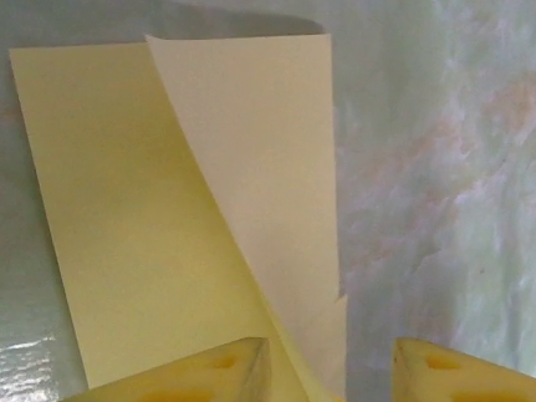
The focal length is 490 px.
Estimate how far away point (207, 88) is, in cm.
13.5
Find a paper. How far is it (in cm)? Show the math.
Location: (159, 285)
Edge pixels: (71, 311), (228, 231)
Apparent size = √((228 - 71)² + (311 - 231)²) = 176 px
Physical size ≈ 4.7 cm
Distance = focal length × physical size / apparent size = 490 × 4.7 / 176 = 13.1 cm
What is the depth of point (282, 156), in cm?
16.1
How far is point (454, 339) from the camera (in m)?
0.294
